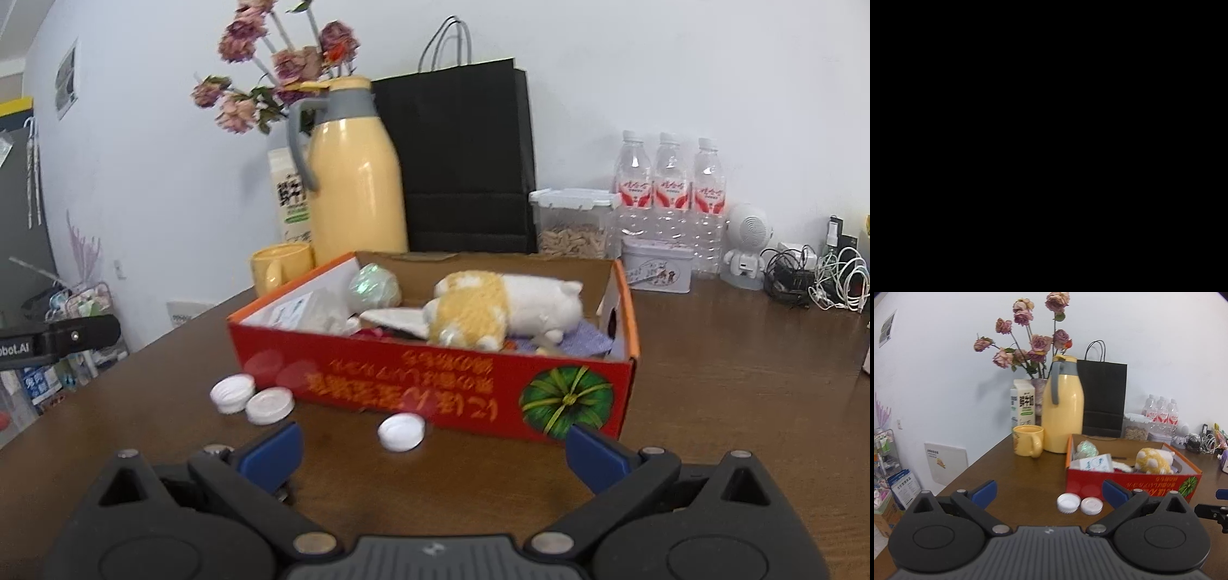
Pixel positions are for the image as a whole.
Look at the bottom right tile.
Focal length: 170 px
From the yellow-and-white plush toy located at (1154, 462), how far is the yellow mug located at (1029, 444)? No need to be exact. 34 cm
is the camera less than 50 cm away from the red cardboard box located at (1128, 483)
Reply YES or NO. YES
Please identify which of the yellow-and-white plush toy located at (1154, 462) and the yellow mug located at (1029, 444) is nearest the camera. the yellow-and-white plush toy
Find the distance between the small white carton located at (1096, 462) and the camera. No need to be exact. 31 cm
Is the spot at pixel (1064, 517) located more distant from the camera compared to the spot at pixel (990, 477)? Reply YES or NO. NO
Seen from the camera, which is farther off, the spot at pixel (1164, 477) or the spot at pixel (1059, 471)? the spot at pixel (1059, 471)
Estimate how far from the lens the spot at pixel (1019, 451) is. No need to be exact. 50 cm
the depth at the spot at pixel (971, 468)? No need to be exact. 41 cm
